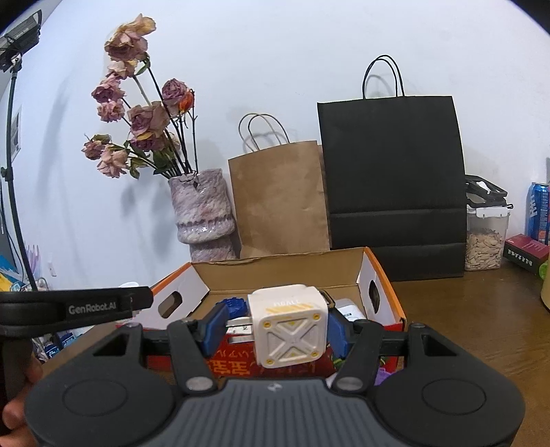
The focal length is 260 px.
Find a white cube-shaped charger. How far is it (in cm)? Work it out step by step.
Pixel: (289, 315)
Edges: (252, 330), (327, 320)
Apparent size = √((327 − 252)² + (330 − 320)²) = 76 px
True size ≈ 3.7 cm
Depth = focal length × true size ÷ apparent size = 260 × 3.7 ÷ 76 = 12.7 cm
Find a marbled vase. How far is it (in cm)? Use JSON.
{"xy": [205, 221], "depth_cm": 51.8}
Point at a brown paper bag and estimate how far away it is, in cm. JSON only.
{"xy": [277, 182], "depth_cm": 50.3}
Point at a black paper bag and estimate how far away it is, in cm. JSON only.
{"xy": [396, 185], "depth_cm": 39.1}
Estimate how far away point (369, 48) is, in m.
0.40
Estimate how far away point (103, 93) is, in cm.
34.2
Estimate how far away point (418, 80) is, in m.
0.40
